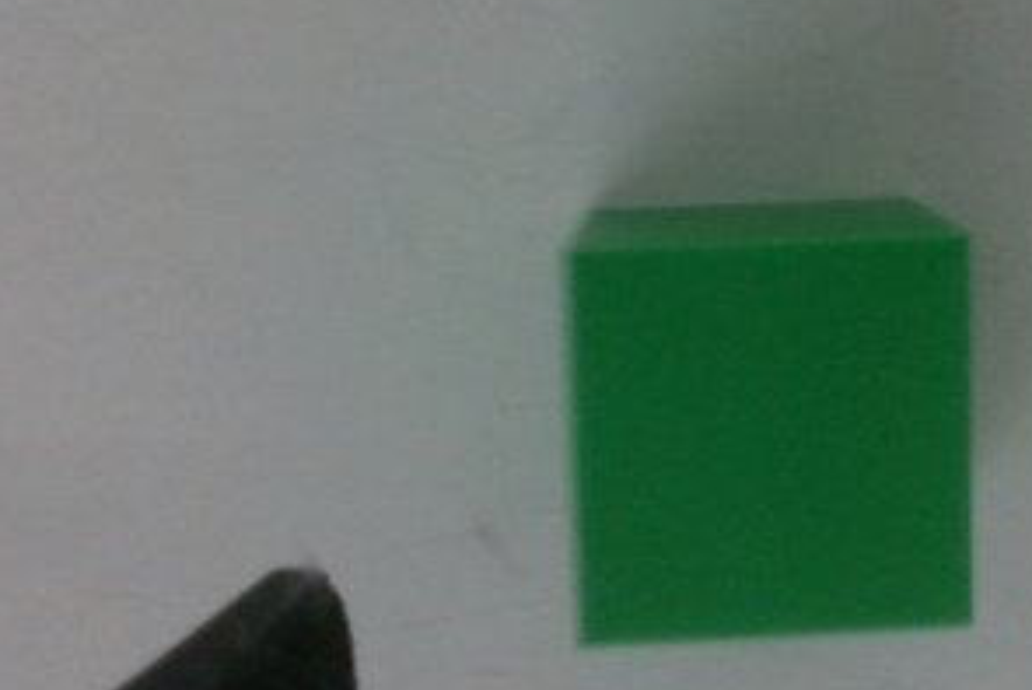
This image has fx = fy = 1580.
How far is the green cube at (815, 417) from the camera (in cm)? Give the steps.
Physical span ≈ 5.1 cm
Opposite edges: (572, 428), (970, 411)
Span in pixels = √((970 − 572)² + (428 − 411)²) = 398 px
Distance from the camera = focal length × physical span / span in pixels = 1580 × 5.1 / 398 = 20.2 cm
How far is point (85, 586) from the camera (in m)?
0.24
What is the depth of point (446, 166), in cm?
24.1
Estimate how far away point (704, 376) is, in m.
0.20
